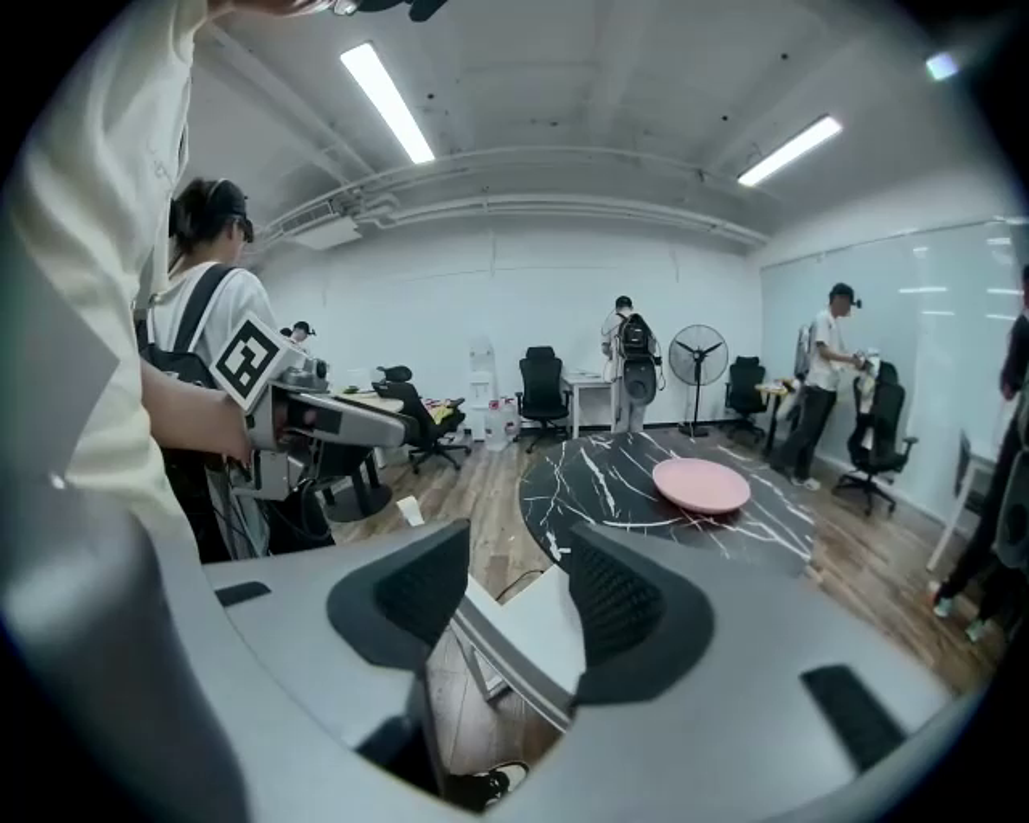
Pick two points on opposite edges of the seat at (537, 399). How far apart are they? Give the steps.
Real size ≈ 60.0 cm
Opposite edges: (519, 401), (570, 396)
Size in pixels = √((570 - 519)² + (401 - 396)²) = 51 px
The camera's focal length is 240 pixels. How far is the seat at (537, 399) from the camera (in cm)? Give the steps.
Distance = focal length × real size / size in pixels = 240 × 60.0 / 51 = 282.4 cm
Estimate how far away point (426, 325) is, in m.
2.897
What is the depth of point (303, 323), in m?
2.172
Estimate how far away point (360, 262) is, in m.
2.773
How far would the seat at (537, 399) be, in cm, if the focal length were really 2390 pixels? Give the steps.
Distance = focal length × real size / size in pixels = 2390 × 60.0 / 51 = 2811.8 cm
